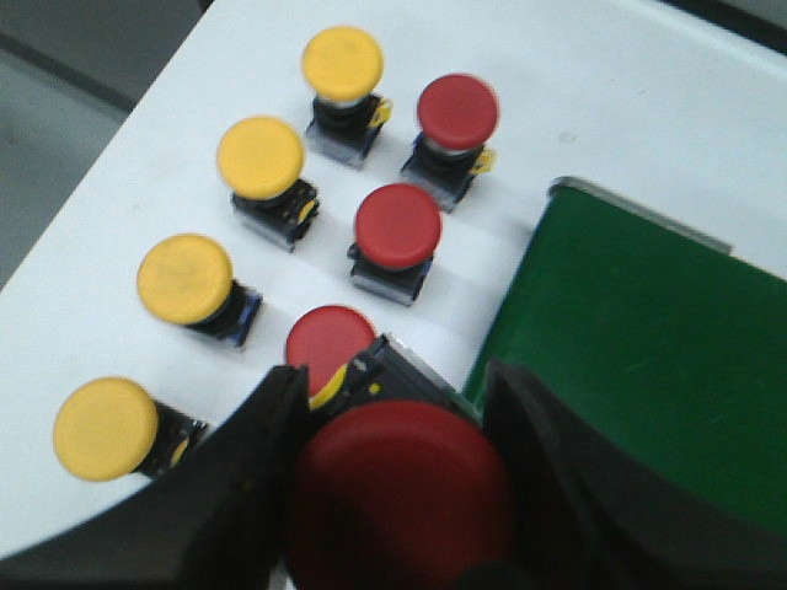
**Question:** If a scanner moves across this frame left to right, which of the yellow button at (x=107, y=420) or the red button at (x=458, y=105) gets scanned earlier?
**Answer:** the yellow button

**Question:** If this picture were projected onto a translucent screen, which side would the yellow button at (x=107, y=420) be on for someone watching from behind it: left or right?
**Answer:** right

